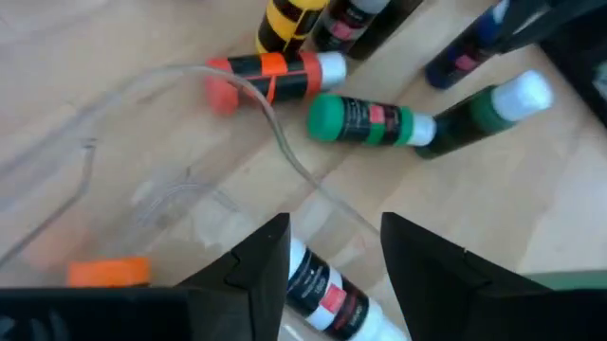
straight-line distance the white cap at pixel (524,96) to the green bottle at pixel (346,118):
4.4 in
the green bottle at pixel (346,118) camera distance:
8.5 in
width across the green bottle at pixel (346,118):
1.2 in
